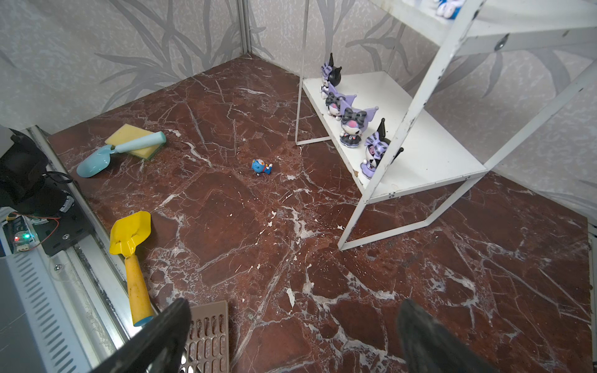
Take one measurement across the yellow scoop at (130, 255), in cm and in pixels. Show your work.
True size ≈ 18.4 cm
Endpoints: (129, 215), (133, 322)
Size in the image = √((133 - 129)² + (322 - 215)²) = 107 px
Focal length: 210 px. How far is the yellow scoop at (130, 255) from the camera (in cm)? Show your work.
Distance = focal length · true size / size in the image = 210 · 18.4 / 107 = 36.1 cm
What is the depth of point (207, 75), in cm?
75.7
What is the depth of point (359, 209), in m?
0.296
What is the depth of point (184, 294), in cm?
34.6
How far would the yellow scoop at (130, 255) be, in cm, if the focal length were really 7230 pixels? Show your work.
Distance = focal length · true size / size in the image = 7230 · 18.4 / 107 = 1243.3 cm
